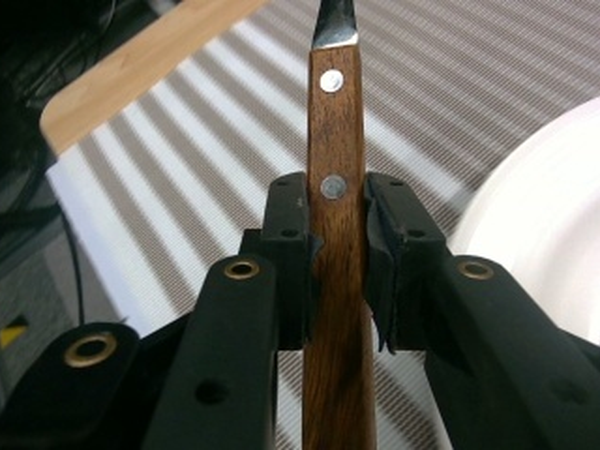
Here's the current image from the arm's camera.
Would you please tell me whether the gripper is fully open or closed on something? The gripper is closed on something.
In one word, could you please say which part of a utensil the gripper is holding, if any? Handle
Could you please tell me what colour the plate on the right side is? The plate is white.
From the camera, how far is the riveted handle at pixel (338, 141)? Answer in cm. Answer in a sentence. It's about 10.5 cm away.
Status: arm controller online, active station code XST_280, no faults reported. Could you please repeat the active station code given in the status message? The active station code is XST_280.
